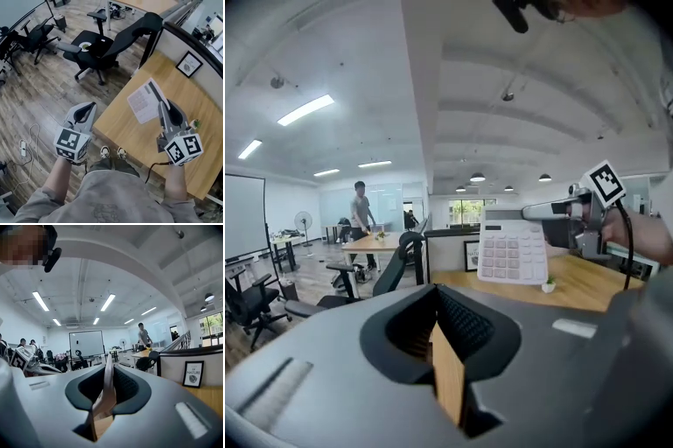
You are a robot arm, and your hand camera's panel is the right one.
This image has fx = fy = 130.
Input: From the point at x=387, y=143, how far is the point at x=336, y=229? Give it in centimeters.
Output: about 415.8 centimeters
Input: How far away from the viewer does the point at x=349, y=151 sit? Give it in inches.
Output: about 154.3 inches
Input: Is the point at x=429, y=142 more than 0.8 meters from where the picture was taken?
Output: yes
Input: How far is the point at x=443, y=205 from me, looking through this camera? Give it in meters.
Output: about 6.502 meters
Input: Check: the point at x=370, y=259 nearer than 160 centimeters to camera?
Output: no
